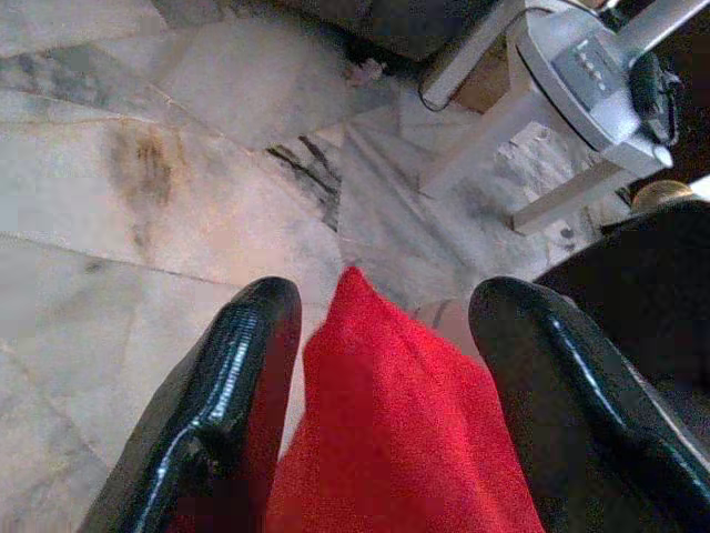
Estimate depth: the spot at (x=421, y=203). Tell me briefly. Approximately 976 millimetres.
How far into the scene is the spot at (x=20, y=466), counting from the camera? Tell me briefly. 539 millimetres.
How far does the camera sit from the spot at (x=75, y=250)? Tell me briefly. Depth: 644 millimetres.
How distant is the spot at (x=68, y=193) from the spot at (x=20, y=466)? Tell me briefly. Around 375 millimetres, point to point.
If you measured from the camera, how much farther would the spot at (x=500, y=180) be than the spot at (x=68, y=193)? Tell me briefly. 465 millimetres farther.
